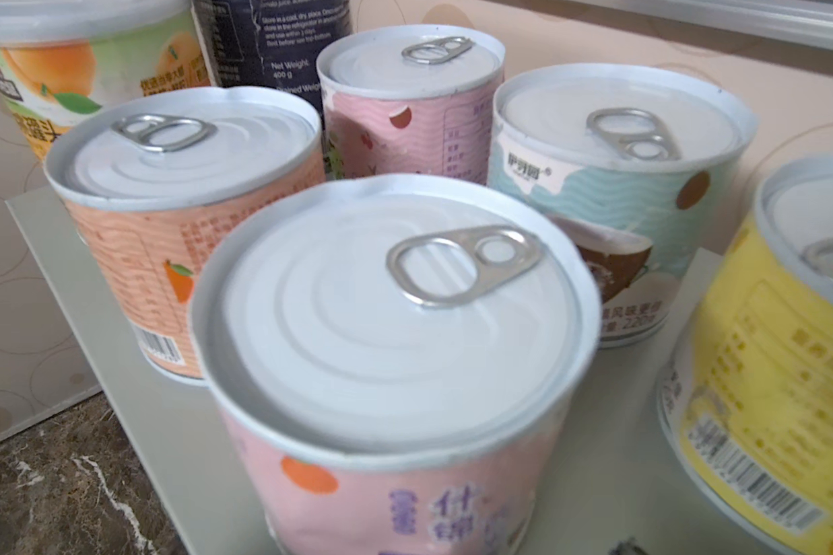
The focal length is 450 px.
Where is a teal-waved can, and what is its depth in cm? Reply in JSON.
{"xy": [621, 143], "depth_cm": 12.5}
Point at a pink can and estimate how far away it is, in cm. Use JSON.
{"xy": [396, 306], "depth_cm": 8.2}
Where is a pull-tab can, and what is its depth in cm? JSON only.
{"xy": [172, 163], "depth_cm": 12.1}
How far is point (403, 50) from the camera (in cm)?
18.7
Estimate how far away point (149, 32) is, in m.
0.15
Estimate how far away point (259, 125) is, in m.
0.14
